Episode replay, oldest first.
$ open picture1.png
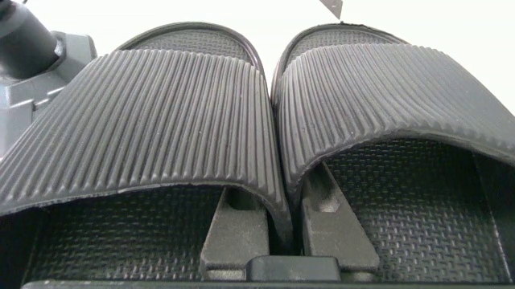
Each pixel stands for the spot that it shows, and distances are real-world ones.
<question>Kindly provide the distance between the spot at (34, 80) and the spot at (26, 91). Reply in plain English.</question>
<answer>Approximately 0.016 metres.</answer>
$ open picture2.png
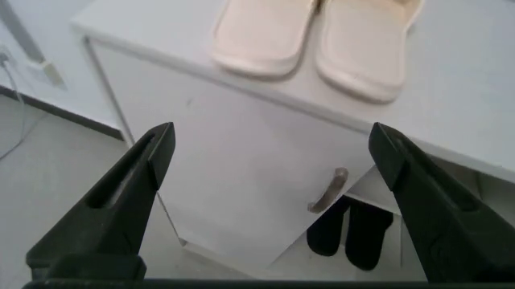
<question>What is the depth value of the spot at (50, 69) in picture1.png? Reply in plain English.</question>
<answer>That's 0.334 metres.</answer>
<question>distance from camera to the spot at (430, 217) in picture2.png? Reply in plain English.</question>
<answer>The depth is 0.083 metres.</answer>
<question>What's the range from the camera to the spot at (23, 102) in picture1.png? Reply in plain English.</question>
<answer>It's about 0.318 metres away.</answer>
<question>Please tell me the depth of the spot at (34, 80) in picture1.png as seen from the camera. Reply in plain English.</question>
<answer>0.328 metres, roughly.</answer>
